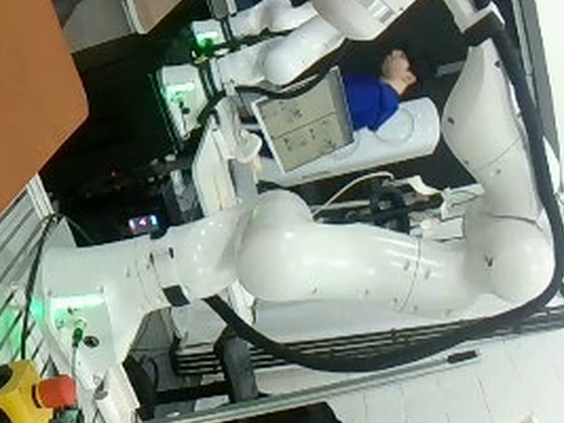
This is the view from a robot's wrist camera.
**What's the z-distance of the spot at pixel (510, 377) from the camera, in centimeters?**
284.6 centimeters

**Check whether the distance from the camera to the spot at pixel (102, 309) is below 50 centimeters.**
No

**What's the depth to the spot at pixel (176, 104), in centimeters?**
209.6 centimeters

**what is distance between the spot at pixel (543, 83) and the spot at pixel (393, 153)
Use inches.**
34.5 inches

